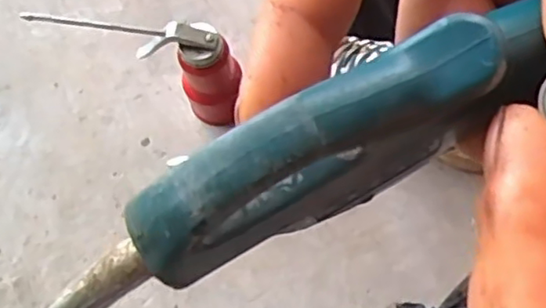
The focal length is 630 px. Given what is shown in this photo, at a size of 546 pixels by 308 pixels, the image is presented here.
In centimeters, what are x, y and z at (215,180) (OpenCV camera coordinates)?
(-0.9, 0.4, 9.4)

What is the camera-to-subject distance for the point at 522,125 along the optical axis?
10.1cm

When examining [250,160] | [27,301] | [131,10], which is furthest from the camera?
[131,10]

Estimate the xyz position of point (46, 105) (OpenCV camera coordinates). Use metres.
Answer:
(-0.251, -0.054, 0.708)

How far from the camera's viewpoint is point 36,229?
0.666 meters

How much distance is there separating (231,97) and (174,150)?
3.70 inches

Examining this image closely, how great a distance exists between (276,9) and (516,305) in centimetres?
7.2

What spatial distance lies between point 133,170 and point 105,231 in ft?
0.233

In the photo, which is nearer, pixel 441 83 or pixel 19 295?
pixel 441 83

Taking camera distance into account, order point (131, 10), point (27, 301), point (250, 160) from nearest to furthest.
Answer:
1. point (250, 160)
2. point (27, 301)
3. point (131, 10)

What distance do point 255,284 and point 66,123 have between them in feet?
0.906

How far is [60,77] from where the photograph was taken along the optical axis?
715mm

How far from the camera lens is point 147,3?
73.4cm

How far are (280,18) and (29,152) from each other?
0.629 meters

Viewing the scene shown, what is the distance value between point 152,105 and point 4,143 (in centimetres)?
16.7

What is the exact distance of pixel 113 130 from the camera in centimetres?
69.2

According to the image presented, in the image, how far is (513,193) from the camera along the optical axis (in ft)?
0.315

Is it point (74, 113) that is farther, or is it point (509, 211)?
point (74, 113)

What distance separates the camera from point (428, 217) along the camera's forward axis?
629mm

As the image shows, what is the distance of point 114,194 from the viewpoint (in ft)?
2.211

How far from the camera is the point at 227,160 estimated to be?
9.4 centimetres

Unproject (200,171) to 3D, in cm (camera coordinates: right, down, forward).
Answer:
(-1.1, 0.3, 9.6)

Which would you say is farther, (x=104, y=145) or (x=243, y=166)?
(x=104, y=145)
